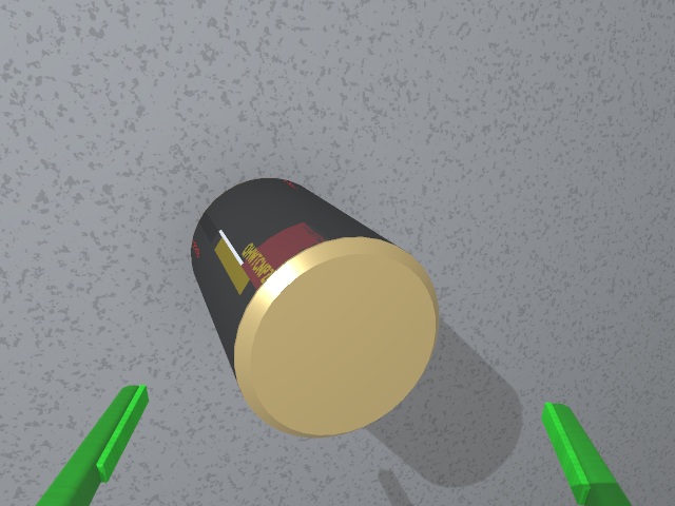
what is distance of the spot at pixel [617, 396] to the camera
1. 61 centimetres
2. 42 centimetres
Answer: 2. 42 centimetres
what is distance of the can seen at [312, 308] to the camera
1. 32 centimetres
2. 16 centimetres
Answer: 2. 16 centimetres
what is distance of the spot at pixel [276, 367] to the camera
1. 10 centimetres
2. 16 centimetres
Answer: 2. 16 centimetres
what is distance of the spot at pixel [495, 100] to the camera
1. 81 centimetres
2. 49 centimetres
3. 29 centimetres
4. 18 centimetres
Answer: 3. 29 centimetres
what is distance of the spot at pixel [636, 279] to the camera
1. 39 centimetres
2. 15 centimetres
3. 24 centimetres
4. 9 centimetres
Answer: 1. 39 centimetres
